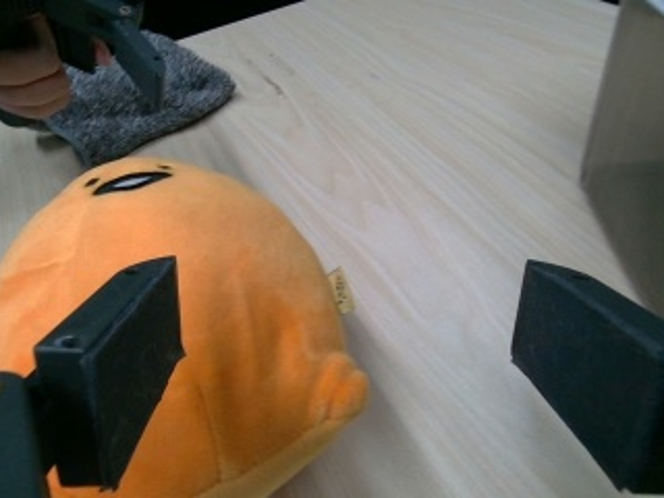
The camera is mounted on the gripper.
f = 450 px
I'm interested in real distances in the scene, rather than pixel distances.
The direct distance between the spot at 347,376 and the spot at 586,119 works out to 0.291 meters.
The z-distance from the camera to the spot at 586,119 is 0.333 meters.
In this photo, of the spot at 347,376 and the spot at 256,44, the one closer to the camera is the spot at 347,376.
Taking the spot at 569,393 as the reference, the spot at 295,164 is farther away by 0.246 meters.
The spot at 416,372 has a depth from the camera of 0.210 meters.
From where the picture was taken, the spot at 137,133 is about 0.357 meters away.
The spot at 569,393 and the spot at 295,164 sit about 0.270 meters from each other.
